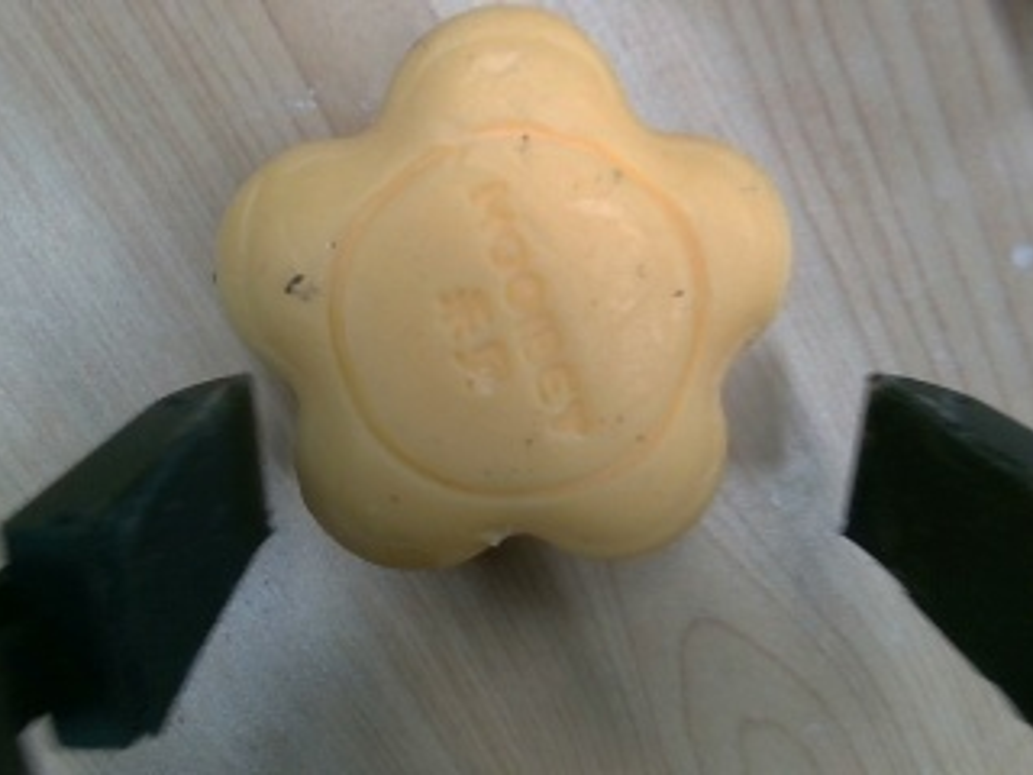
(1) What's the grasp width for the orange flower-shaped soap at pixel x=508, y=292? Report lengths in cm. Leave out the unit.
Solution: 5.5
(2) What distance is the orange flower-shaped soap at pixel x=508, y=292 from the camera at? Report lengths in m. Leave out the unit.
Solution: 0.063
